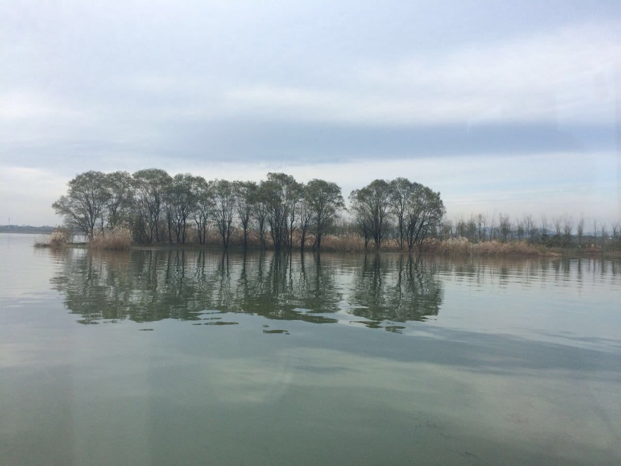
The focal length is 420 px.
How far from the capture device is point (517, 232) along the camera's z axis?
58.9 m

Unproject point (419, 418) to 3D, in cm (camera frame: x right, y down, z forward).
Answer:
(90, 153, 345)

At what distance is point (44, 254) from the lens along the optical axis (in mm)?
23766

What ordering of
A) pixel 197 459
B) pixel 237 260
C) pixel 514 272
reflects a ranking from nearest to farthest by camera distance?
pixel 197 459
pixel 514 272
pixel 237 260

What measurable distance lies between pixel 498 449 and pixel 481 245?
41232 mm

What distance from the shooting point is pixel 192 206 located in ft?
161

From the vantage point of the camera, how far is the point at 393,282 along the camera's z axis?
13312 millimetres

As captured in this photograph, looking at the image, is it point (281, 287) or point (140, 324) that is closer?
point (140, 324)

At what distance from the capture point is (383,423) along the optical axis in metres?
3.34

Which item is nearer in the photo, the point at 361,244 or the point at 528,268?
the point at 528,268

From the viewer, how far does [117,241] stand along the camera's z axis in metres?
30.9

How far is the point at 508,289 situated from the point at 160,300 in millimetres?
9609

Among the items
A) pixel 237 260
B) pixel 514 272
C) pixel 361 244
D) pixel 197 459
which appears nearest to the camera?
pixel 197 459

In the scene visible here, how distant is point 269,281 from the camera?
41.8 feet

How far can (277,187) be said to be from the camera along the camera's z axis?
47406mm

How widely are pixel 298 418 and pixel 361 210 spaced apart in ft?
150

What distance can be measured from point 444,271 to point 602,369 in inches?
558

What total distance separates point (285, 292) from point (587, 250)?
53.5 m

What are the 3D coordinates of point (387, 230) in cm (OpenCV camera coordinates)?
(911, -34, 4959)

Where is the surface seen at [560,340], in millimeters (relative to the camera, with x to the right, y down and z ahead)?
(3702, 1589, 6191)

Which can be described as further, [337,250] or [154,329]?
[337,250]

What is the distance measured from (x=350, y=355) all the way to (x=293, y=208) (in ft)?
143

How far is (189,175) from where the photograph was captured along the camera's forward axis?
4869 cm
